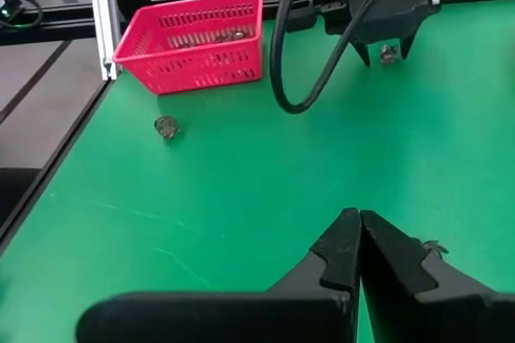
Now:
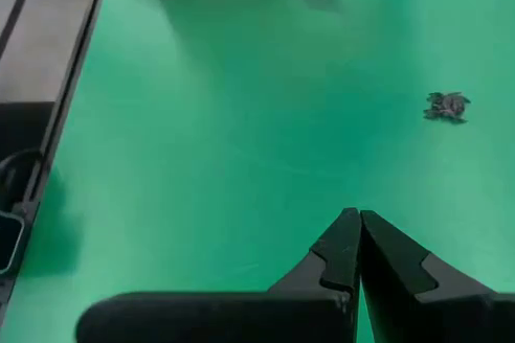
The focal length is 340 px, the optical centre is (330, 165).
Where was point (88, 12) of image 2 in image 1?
[88, 106]
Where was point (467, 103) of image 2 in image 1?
[444, 254]
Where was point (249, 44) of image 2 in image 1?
[234, 160]
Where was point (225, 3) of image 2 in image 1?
[219, 116]
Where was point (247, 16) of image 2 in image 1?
[238, 132]
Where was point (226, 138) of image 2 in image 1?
[190, 260]
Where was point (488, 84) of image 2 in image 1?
[466, 235]
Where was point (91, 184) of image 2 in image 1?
[30, 295]
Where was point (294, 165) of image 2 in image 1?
hidden
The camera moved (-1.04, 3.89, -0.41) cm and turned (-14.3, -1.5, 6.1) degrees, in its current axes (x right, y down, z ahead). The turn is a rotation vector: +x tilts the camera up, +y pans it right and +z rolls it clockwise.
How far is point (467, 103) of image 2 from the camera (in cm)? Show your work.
Match in image 1: (444, 254)
Lens distortion: small
Corrected for the turn = (444, 254) rotated by (14.3, 1.5, -6.1) degrees = (455, 155)
Disparity in y = 155 − 103 = 52 px
Pixels from centre = 155 − 165 = -10 px
Depth = (focal length × move down − pixels from centre × move ahead) ÷ disparity = (340 × 3.89 − (-10) × (-0.41)) ÷ 52 = (1322.6 − 4.1) ÷ 52 = 1318.5 ÷ 52 = 25.4 cm
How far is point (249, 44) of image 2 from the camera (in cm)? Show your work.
Match in image 1: (234, 160)
Lens distortion: small
Corrected for the turn = (234, 160) rotated by (14.3, 1.5, -6.1) degrees = (236, 84)
Disparity in y = 84 − 44 = 40 px
Pixels from centre = 84 − 165 = -81 px
Depth = (focal length × move down − pixels from centre × move ahead) ÷ disparity = (340 × 3.89 − (-81) × (-0.41)) ÷ 40 = (1322.6 − 33.21) ÷ 40 = 1289.39 ÷ 40 = 32.2 cm
